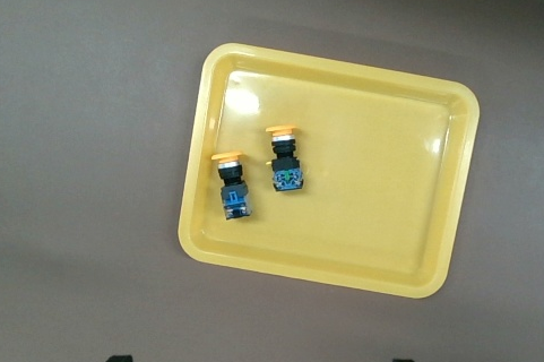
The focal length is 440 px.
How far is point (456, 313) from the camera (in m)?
0.565
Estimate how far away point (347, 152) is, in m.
0.550
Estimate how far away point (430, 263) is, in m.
0.549
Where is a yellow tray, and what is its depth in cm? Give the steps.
Pixel: (385, 136)
Endpoints: (191, 147), (462, 194)
Apparent size = √((462 − 191)² + (194 − 147)²) = 275 px
Actual size ≈ 33.4 cm
Depth = focal length × actual size ÷ apparent size = 440 × 33.4 ÷ 275 = 53.4 cm
